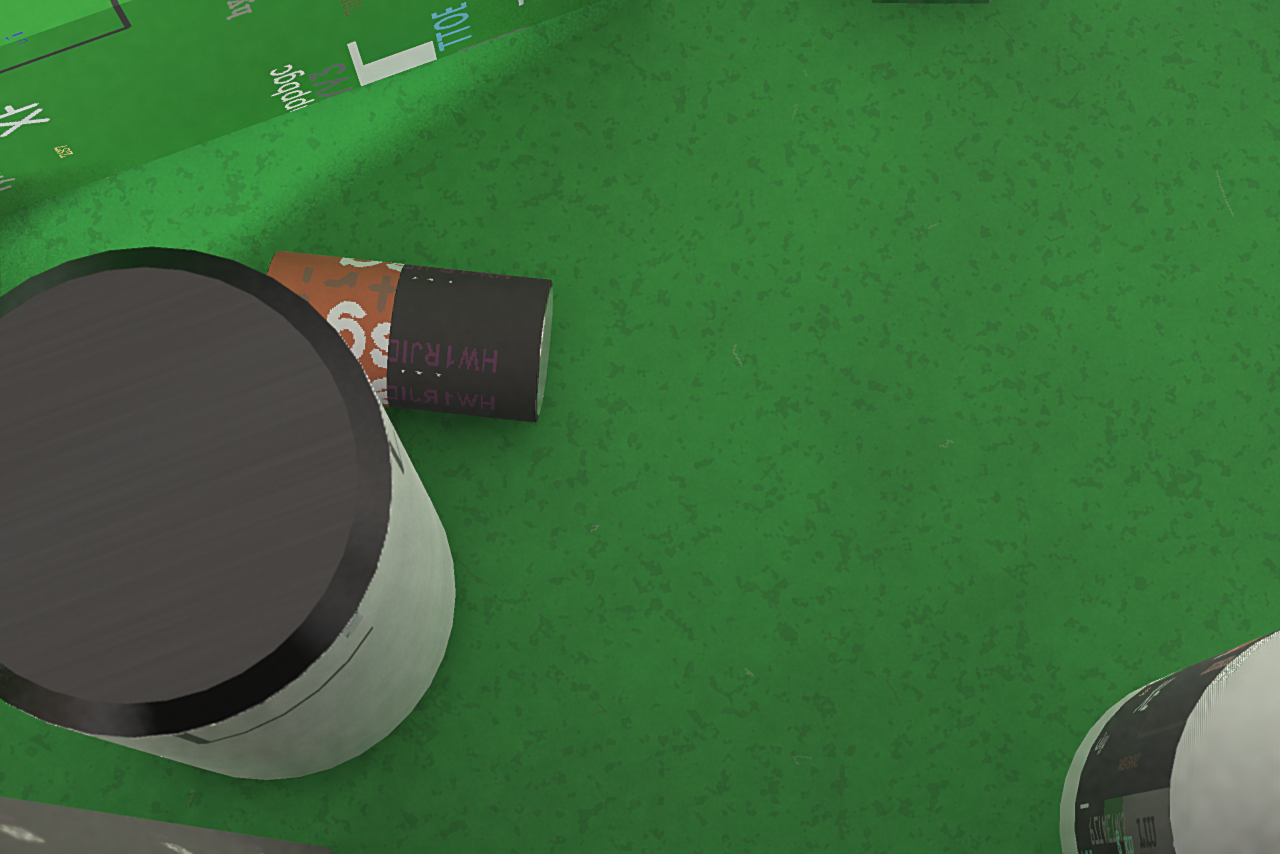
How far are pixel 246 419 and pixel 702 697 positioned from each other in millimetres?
140

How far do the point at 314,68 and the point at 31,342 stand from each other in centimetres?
13.1

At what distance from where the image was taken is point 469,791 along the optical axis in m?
0.42

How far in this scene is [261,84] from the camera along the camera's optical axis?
1.390 feet

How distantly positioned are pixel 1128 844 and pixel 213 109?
0.21 metres

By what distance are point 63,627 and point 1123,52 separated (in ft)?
0.79

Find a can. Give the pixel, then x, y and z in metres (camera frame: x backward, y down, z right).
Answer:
(207, 520), at (-0.304, 0.012, -0.056)

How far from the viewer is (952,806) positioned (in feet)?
1.37

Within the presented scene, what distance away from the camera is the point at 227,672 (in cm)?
30.0

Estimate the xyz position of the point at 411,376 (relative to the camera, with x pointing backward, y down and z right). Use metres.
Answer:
(-0.410, -0.009, -0.040)

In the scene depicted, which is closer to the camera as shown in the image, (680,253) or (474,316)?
(474,316)

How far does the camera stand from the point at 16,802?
20.4 cm

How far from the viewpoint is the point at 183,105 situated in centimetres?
42.0

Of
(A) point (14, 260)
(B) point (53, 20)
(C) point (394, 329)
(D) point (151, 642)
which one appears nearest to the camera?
(D) point (151, 642)

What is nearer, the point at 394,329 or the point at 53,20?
the point at 53,20

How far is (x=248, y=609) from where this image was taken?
301 mm

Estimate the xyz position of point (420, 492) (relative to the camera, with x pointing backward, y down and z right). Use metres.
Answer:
(-0.363, 0.010, -0.034)

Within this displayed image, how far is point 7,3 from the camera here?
0.37 m
